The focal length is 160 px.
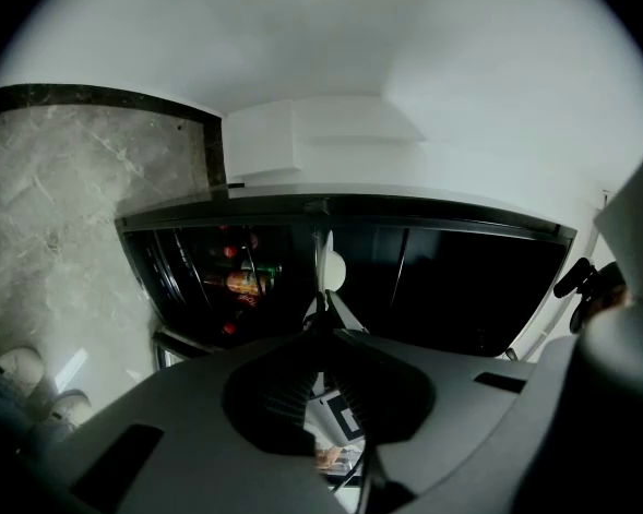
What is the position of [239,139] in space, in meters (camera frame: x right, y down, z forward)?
(-0.294, -0.416, 0.470)

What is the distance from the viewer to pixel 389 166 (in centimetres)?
48.0

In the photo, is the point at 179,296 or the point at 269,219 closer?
the point at 269,219

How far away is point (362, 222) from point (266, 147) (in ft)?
1.71

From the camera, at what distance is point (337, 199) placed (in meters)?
0.15

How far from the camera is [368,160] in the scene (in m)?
0.48

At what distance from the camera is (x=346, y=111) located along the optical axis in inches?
16.17

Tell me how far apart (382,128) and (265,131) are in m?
0.39

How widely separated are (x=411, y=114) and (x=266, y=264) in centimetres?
66.0

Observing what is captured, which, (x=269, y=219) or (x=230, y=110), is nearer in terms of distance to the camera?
(x=269, y=219)

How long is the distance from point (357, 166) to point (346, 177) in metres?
0.05

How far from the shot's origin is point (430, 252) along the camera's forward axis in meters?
0.47

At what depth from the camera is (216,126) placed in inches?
17.62

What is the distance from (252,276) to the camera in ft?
1.25

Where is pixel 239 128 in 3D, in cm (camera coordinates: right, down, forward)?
(-29.3, -45.1, 45.2)

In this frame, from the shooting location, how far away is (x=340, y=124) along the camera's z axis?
434 millimetres

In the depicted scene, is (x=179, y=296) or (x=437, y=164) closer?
(x=179, y=296)

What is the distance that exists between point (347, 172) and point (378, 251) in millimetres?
279

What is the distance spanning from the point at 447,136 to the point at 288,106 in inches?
21.63

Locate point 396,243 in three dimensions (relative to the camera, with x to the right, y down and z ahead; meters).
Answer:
(0.229, -0.039, 0.471)

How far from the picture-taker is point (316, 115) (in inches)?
16.67
